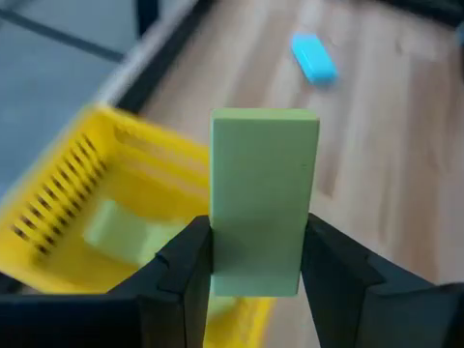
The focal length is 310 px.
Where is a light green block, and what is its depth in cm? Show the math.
Position in the image: (263, 138)
Endpoints: (211, 201), (309, 203)
Apparent span = sqrt((309 - 211)**2 + (203 - 201)**2) = 98 px
Real span ~ 2.8 cm
Depth = focal length * real span / apparent span = 310 * 2.8 / 98 = 8.9 cm
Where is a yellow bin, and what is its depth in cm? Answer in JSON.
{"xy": [114, 155], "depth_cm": 24.5}
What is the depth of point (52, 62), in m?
1.14
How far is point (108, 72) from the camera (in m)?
1.14
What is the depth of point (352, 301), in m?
0.07
